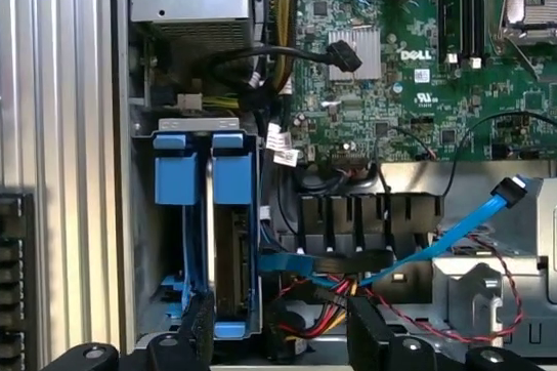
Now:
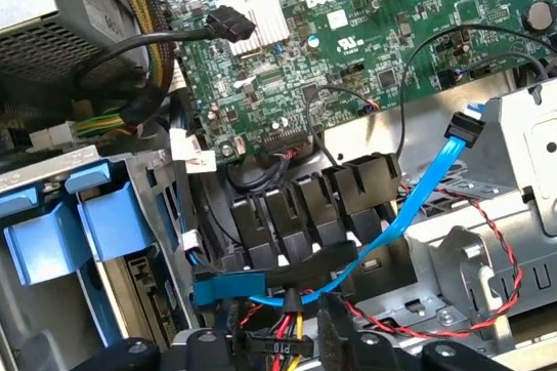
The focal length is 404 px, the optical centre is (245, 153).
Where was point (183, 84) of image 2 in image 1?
[290, 91]
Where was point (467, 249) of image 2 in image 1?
[487, 280]
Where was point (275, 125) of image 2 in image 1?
[346, 146]
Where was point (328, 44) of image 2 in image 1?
[408, 93]
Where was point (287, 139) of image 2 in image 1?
[351, 160]
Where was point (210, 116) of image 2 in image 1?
[295, 122]
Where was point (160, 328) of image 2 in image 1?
[240, 266]
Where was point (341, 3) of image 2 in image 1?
[429, 64]
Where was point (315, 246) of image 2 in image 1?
[359, 249]
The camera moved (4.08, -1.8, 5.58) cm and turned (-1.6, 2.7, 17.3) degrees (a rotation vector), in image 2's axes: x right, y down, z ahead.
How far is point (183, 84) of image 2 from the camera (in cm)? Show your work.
Match in image 1: (290, 91)
Lens distortion: small
With the camera's turn undone = (290, 91) rotated by (1.6, -2.7, -17.3) degrees = (249, 72)
Parallax in x = 249 - 183 = 66 px
Pixels from centre = 249 - 245 = 4 px
Depth = (focal length * move right - pixels from centre * move ahead) / parallax = (404 * 4.08 - 4 * 5.58) / 66 = (1648.32 - 22.32) / 66 = 1626 / 66 = 24.6 cm
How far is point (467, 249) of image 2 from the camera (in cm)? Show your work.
Match in image 1: (487, 280)
Lens distortion: small
With the camera's turn undone = (487, 280) rotated by (1.6, -2.7, -17.3) degrees = (485, 192)
Parallax in y = 192 - 249 = -57 px
Pixels from centre = 192 - 153 = 39 px
Depth = (focal length * move down - pixels from centre * move ahead) / parallax = (404 * (-1.8) - 39 * 5.58) / (-57) = (-727.2 - 217.62) / (-57) = -944.82 / (-57) = 16.6 cm
